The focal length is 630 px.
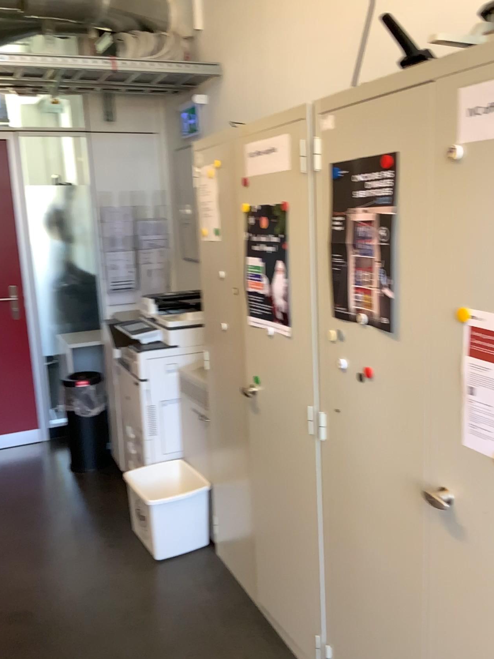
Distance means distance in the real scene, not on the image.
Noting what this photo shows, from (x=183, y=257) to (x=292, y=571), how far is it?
2791 mm

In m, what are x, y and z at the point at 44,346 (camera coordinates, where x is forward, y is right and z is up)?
(4.53, -1.45, -0.12)

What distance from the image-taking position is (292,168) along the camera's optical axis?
1919mm

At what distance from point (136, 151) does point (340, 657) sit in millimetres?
3618

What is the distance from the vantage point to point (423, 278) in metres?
1.43

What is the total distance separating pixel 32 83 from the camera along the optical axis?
3431mm

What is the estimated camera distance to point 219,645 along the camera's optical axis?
7.73 feet

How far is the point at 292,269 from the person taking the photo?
6.60 feet

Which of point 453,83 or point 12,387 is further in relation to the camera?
point 12,387

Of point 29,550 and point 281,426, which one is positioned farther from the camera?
point 29,550

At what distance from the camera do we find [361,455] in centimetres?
177

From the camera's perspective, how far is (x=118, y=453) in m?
4.06

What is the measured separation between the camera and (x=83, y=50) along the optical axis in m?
3.58

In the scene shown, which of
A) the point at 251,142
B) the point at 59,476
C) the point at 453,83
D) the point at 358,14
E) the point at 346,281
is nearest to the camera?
the point at 453,83

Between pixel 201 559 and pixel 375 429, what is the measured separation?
5.34 feet

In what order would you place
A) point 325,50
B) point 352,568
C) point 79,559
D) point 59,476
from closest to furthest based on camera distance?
point 352,568
point 325,50
point 79,559
point 59,476

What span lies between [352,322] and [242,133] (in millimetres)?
888

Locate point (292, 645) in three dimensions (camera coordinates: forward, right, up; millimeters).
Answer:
(2307, 169, -1156)

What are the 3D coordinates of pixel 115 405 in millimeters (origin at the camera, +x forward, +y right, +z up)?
(4054, -844, -489)

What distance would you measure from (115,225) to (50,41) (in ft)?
4.33

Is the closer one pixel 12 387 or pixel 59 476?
pixel 59 476

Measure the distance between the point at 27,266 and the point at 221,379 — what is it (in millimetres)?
2251

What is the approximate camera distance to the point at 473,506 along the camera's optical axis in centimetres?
136
